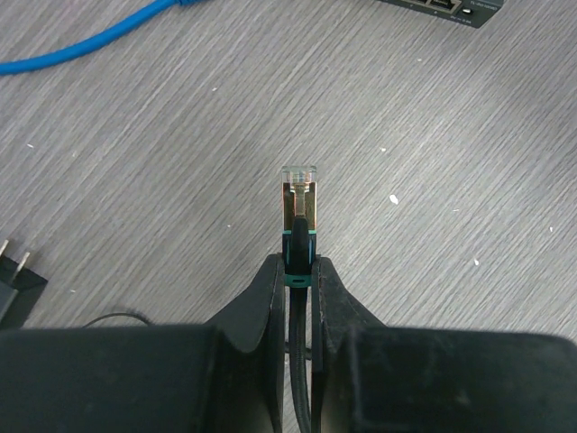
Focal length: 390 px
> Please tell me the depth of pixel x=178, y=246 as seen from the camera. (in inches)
Maybe 8.9 inches.
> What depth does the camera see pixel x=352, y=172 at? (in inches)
Roughly 8.8 inches from the viewpoint.
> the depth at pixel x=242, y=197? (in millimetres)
It's about 225 millimetres away.
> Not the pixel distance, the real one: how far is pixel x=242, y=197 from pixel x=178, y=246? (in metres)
My estimate is 0.046 metres.
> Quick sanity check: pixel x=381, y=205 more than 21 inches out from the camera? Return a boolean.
False
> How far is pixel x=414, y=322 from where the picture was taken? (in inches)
It's roughly 8.9 inches from the lens.
